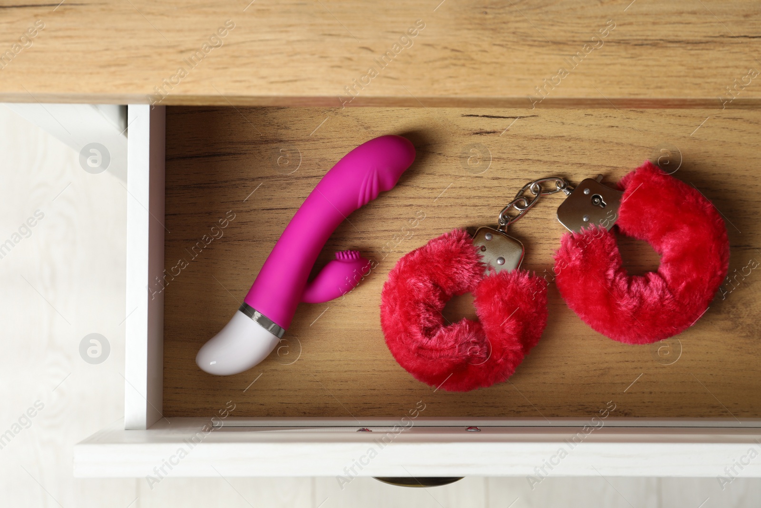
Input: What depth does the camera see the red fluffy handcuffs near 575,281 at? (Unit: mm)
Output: approximately 444 millimetres
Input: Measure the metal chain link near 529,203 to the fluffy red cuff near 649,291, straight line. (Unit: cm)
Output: approximately 9.7 centimetres
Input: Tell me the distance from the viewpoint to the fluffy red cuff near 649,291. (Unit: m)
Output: approximately 0.441 metres
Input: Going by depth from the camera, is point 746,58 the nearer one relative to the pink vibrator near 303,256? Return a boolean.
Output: true
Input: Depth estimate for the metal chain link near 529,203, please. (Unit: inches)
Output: approximately 18.1 inches
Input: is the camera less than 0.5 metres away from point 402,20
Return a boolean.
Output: true
